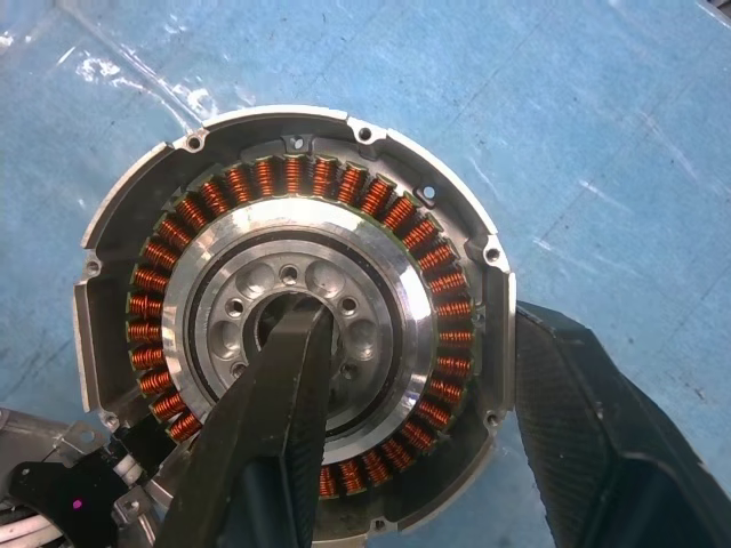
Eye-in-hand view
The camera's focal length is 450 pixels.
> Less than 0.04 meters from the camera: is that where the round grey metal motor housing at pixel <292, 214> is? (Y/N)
N
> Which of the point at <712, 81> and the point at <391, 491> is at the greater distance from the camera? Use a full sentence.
From the camera's viewpoint, the farther of the point at <712, 81> and the point at <391, 491> is the point at <712, 81>.
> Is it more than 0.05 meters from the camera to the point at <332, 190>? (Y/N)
Y
